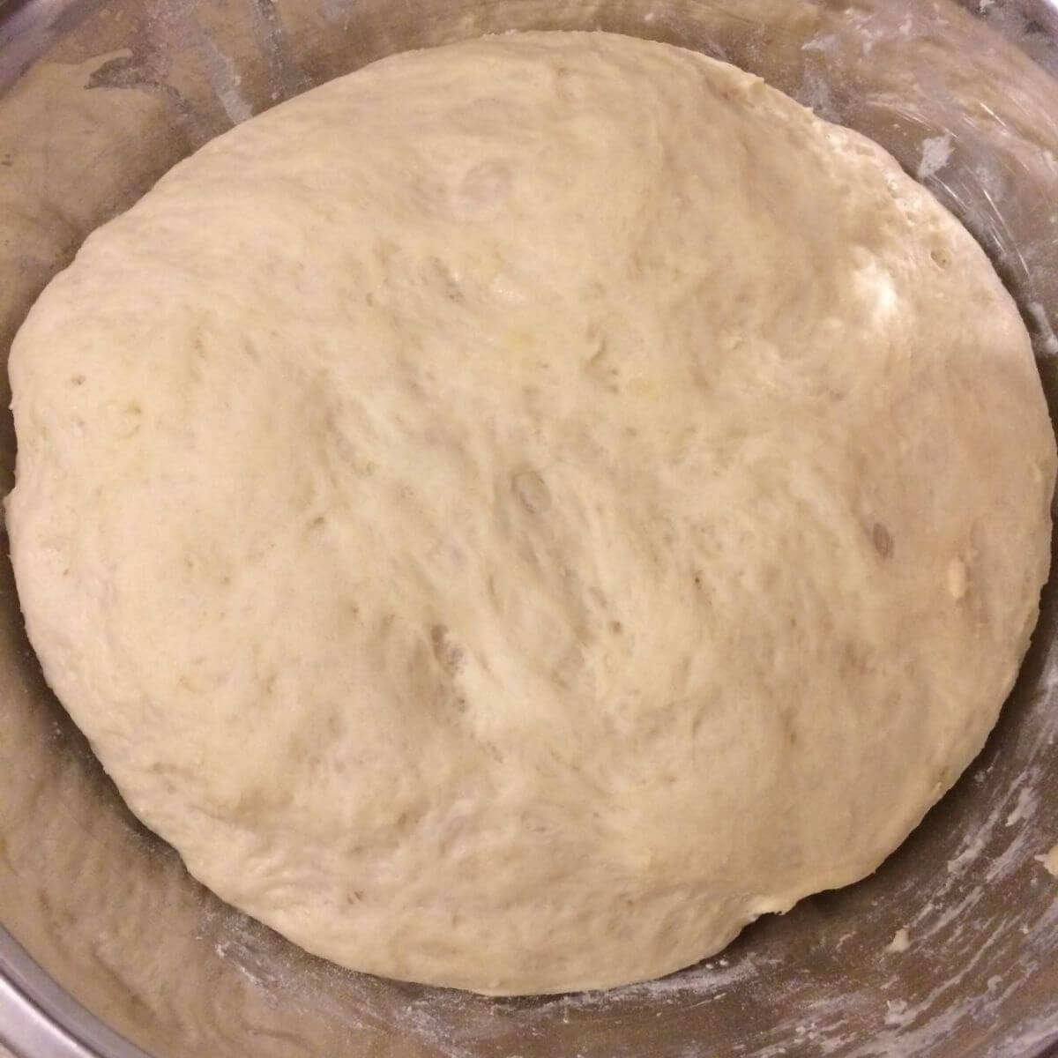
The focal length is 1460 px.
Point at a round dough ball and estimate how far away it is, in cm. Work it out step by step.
Position in the image: (534, 508)
Opposite edges: (16, 538), (1053, 478)
Size in the image = sqrt((1053 - 16)^2 + (538 - 478)^2) = 1039 px
Physical size ≈ 24.5 cm
Distance = focal length * physical size / size in the image = 1460 * 24.5 / 1039 = 34.4 cm
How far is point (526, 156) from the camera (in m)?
0.351
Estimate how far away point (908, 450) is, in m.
0.361
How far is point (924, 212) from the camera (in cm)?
39.2
